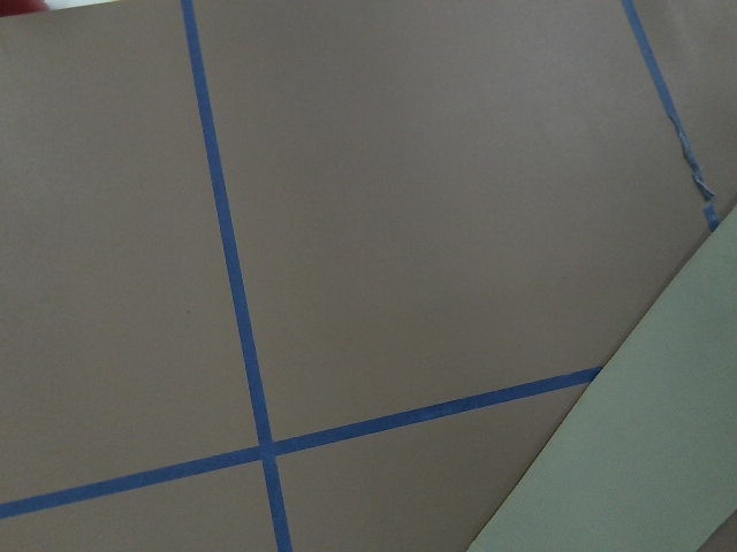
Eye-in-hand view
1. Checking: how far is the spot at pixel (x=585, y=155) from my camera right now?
Roughly 458 mm.
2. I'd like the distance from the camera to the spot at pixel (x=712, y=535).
Roughly 402 mm.
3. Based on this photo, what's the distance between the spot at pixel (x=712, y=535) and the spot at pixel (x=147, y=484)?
Roughly 418 mm.
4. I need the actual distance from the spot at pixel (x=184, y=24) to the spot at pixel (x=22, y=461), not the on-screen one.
Roughly 361 mm.
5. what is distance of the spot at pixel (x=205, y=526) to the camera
Roughly 373 mm.
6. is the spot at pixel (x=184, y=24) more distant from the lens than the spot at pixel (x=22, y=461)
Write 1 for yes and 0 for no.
1
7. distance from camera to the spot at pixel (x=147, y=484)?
Roughly 375 mm.
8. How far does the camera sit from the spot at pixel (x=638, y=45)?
Roughly 487 mm.
